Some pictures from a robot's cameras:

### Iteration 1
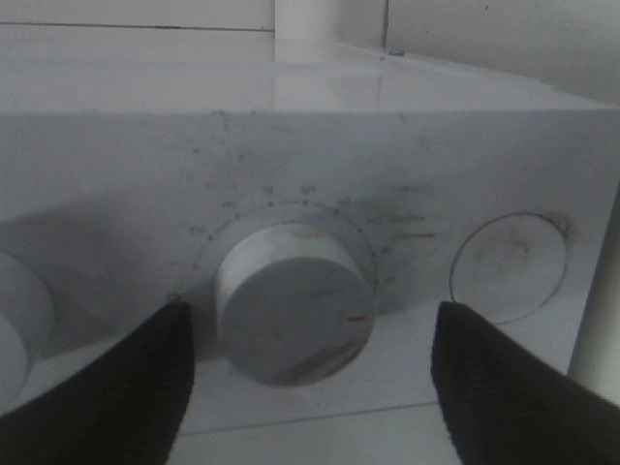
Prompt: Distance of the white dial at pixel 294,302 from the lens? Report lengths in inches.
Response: 4.3

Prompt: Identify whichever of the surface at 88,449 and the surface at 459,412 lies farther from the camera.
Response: surface at 459,412

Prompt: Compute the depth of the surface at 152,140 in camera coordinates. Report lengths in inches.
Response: 4.2

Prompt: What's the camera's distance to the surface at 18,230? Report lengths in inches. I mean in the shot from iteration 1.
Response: 4.2


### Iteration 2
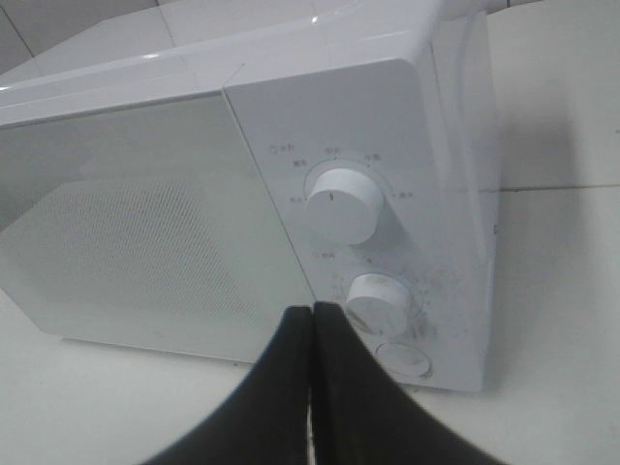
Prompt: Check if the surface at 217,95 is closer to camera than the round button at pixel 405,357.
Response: yes

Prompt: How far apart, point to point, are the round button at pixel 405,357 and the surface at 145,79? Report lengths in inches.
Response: 9.3

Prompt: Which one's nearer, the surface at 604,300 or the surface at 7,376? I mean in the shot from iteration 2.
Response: surface at 604,300

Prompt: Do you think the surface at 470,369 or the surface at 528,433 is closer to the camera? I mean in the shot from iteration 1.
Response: surface at 528,433


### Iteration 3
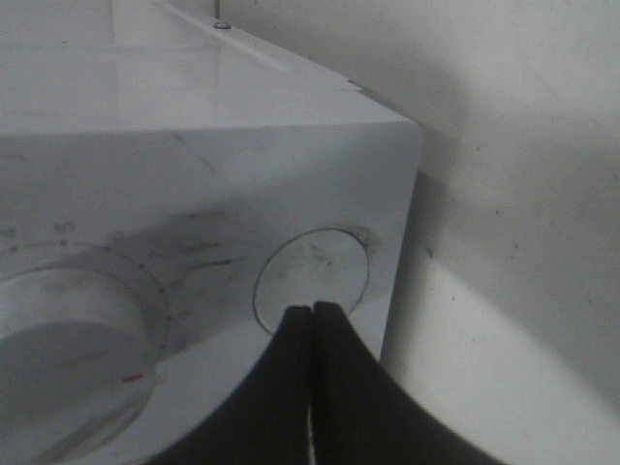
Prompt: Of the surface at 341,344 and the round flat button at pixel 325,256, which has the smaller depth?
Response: surface at 341,344

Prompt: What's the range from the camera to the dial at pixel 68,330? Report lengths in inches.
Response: 3.5

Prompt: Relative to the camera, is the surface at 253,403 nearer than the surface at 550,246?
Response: yes

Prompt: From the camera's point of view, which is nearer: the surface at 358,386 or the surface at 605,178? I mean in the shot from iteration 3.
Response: surface at 358,386

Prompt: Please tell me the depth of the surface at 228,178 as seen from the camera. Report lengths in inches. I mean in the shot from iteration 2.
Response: 10.6

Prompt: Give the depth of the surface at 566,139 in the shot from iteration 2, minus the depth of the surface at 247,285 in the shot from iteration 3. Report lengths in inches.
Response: 16.6

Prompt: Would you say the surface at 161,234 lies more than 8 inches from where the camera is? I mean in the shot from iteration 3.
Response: no

